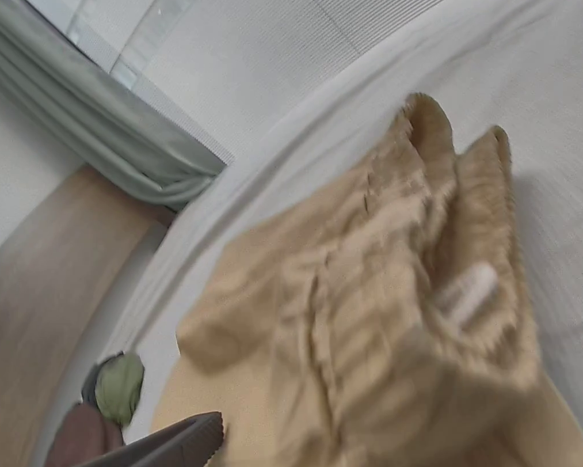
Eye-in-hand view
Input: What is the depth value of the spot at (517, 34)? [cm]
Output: Around 21.4 centimetres.
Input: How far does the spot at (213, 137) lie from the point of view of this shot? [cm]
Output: That's 125.7 centimetres.
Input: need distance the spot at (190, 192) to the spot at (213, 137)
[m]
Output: Around 0.248 metres.
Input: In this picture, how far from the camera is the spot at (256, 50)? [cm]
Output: 102.3 centimetres, roughly.
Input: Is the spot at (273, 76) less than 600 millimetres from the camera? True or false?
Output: False
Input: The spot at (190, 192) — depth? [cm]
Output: Around 120.9 centimetres.
